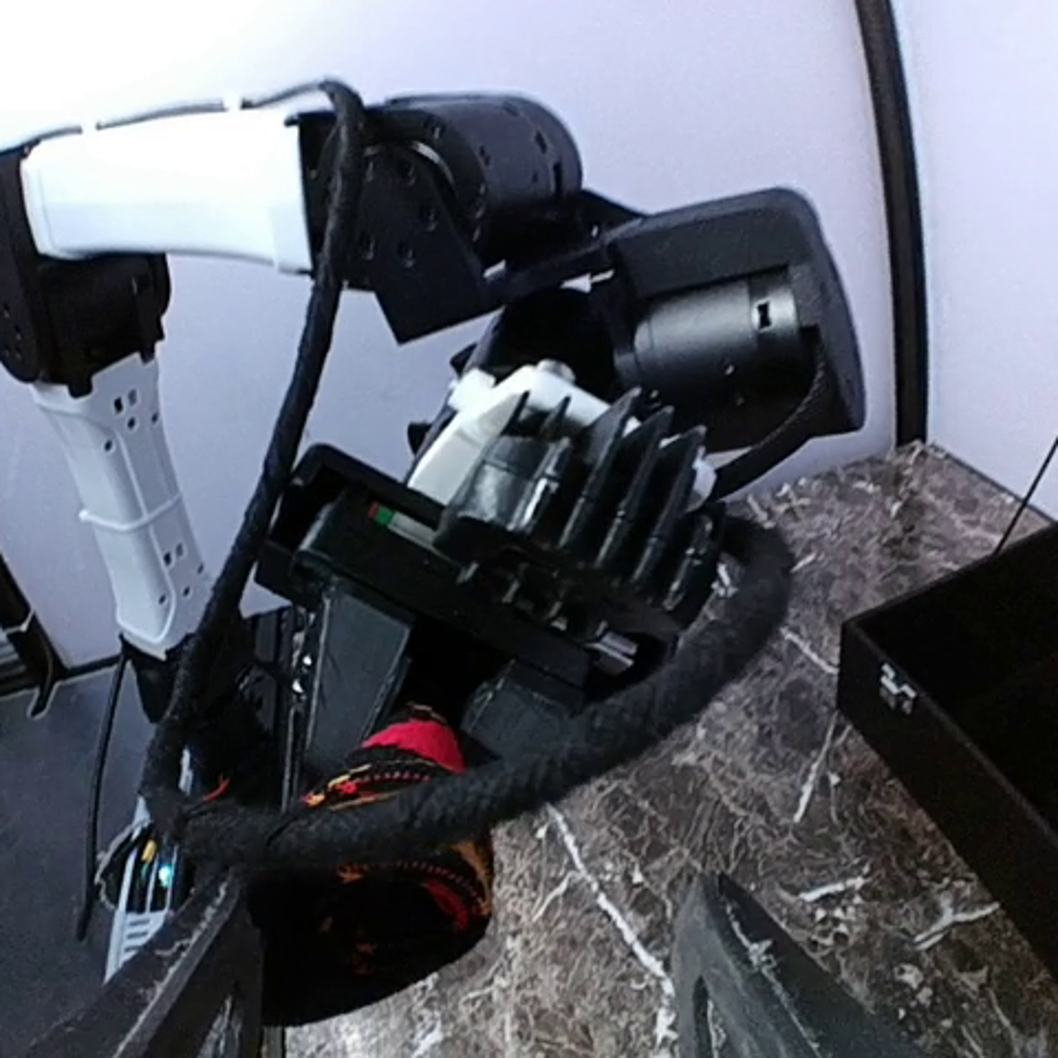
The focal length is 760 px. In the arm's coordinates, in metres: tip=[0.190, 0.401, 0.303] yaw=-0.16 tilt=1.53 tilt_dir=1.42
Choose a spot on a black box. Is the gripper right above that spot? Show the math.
Black box: pixel (1021, 688)
Going straight down, the gripper lands: below the picture
Gap right in the picture ≈ 0.290 m
Gap up in the picture ≈ 0.220 m
Picture right, in the arm's axes = (cos(yaw), sin(yaw)) = (cos(-0.16), sin(-0.16)) = (0.987, -0.159)
Picture up, in the arm's axes = (-sin(yaw), cos(yaw)) = (0.159, 0.987)
Move = gap right · picture right + gap up · picture up = 0.290 · (0.987, -0.159) + 0.220 · (0.159, 0.987) = (0.321, 0.171) m
Goal = tip + move = (0.190, 0.401) + (0.321, 0.171) = (0.511, 0.572) m
Distance to move = √(0.321² + 0.171²) = 0.364 m
Lined up (within 0.02 m)? 0.364 ≥ 0.02, so no
